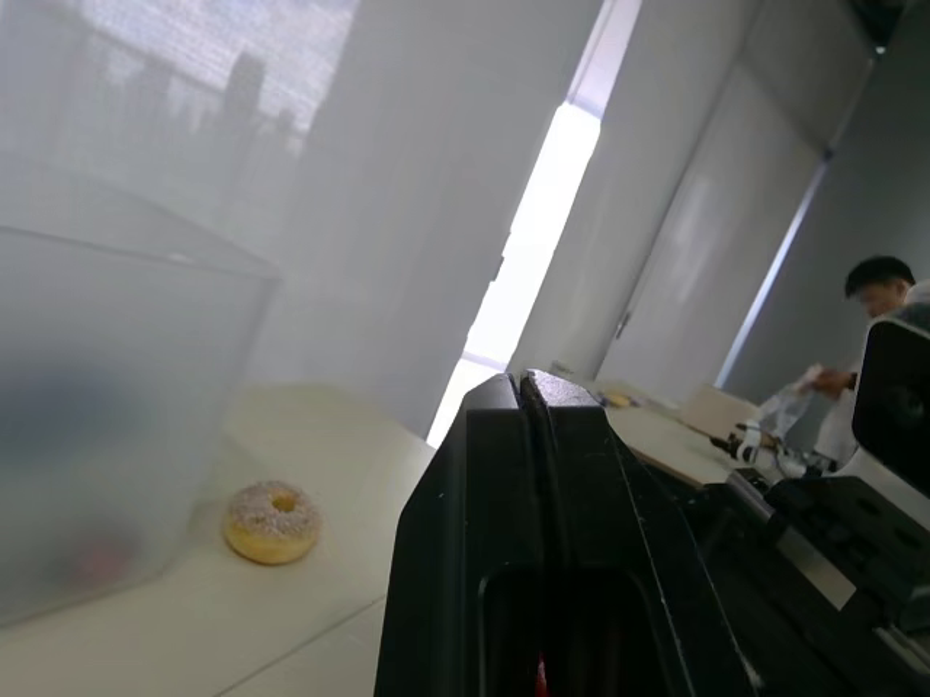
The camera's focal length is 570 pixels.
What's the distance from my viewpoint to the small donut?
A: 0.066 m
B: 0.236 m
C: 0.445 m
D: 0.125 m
C
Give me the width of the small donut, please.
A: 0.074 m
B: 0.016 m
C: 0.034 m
A
